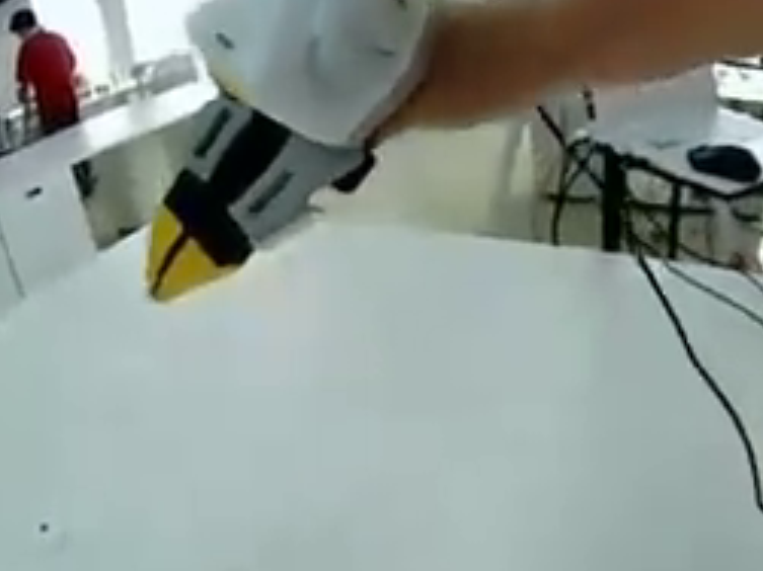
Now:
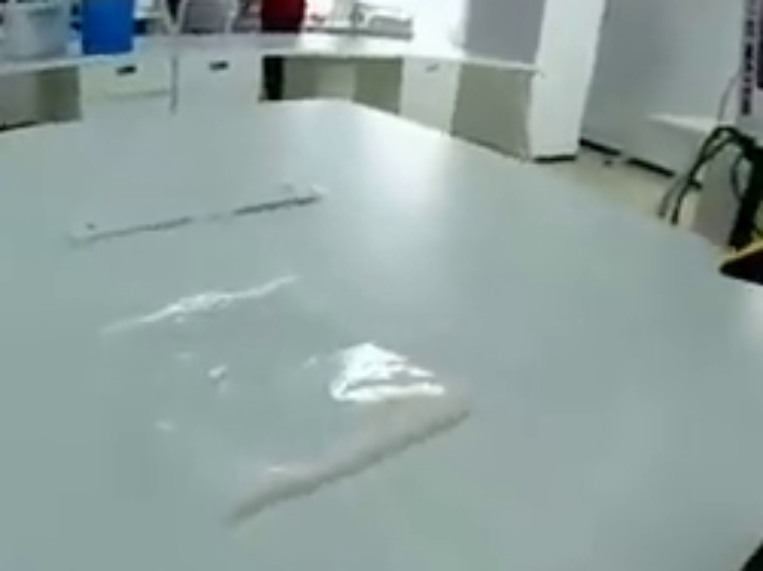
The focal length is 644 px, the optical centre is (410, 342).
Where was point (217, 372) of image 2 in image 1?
out of view
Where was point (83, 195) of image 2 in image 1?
[5, 480]
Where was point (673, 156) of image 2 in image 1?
hidden
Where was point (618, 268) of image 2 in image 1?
[536, 350]
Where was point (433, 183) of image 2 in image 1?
[318, 309]
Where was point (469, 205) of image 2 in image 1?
[366, 326]
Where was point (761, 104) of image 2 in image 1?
[604, 101]
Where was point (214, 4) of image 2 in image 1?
out of view
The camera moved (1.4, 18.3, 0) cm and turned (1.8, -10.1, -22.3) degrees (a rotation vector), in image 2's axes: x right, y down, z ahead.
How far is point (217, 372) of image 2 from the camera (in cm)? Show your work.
In image 1: out of view, so can't triangulate
Depth by eye ≈ 40.1 cm
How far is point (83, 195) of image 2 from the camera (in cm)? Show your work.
In image 1: (5, 480)
Lens distortion: too large to triangulate
Depth by eye ≈ 66.8 cm
